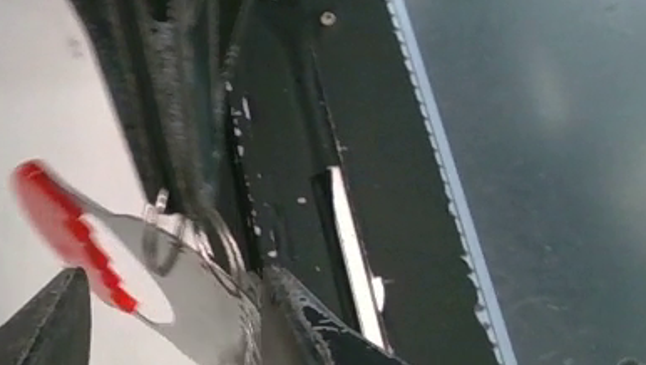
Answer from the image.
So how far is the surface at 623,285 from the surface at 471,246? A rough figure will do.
Approximately 0.09 metres.
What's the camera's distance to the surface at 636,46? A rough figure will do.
Approximately 0.51 metres.
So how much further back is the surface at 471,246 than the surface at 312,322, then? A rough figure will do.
Approximately 0.33 metres.
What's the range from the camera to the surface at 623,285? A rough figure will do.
Approximately 0.45 metres.
